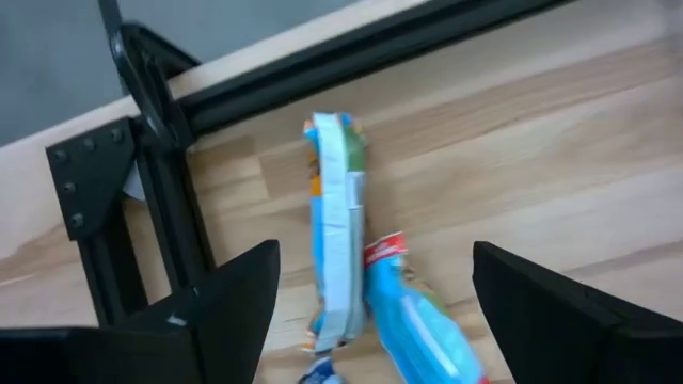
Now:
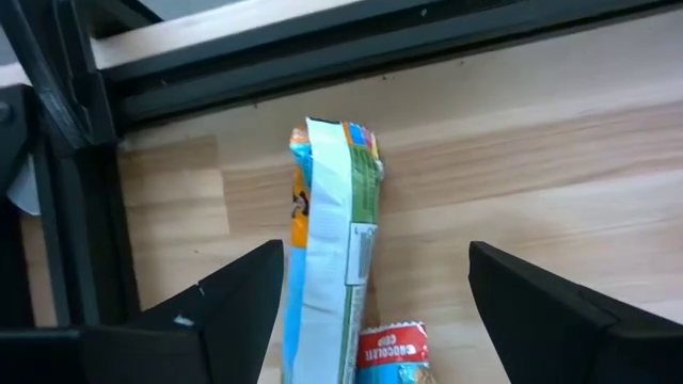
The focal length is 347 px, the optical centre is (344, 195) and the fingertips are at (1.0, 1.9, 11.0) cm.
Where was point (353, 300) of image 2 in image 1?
[355, 218]
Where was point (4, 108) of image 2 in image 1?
[117, 132]
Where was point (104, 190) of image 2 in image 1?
[182, 181]
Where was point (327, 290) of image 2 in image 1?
[337, 213]
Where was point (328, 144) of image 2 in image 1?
[328, 127]
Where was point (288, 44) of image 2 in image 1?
[290, 69]
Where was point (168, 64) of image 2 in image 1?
[216, 91]
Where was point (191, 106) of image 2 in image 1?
[232, 116]
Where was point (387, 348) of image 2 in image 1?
[381, 251]
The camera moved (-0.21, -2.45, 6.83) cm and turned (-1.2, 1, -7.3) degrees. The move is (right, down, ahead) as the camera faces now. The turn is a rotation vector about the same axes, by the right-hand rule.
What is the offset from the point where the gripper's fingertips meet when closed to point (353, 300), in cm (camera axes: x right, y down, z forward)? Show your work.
Match in image 1: (355, 218)
Lens distortion: small
Corrected for the turn = (355, 218) rotated by (1.2, -1, 7.3) degrees = (346, 212)
Shift in y = 212 − 300 = -88 px
Pixels from centre = 212 − 195 = 17 px
Depth = (focal length × move down − pixels from centre × move ahead) / shift = (347 × (-2.45) − 17 × 6.83) / (-88) = (-850.15 − 116.11) / (-88) = -966.26 / (-88) = 11.0 cm
Right of the camera = (x − centre x) × depth / focal length = (353 − 344) × 11.0 / 347 = 0.3 cm
Down from the camera = (y − centre y) × depth / focal length = (300 − 195) × 11.0 / 347 = 3.3 cm
Offset = (right, down, depth) − fingertips = (0.3, 3.3, 11.0) − (1.0, 1.9, 11.0) = (-0.7, 1.4, 0.0) cm
Between the fingers? maybe
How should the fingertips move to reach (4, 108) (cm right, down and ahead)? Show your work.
Match in image 1: (117, 132)
Lens distortion: small
Corrected for the turn = (117, 132) rotated by (1.2, -1, 7.3) degrees = (118, 94)
Shift in x = 118 − 4 = 114 px
Pixels from centre = 118 − 344 = -226 px
Depth = (focal length × move right − pixels from centre × move ahead) / shift = (347 × (-0.21) − (-226) × 6.83) / 114 = (-72.87 − (-1543.58)) / 114 = 1470.71 / 114 = 12.9 cm
Right of the camera ≈ -12.8 cm
Down from the camera ≈ -3.3 cm
Offset = (right, down, depth) − fingertips = (-12.8, -3.3, 12.9) − (1.0, 1.9, 11.0) = (-13.8, -5.2, 1.9) cm
Between the fingers? no
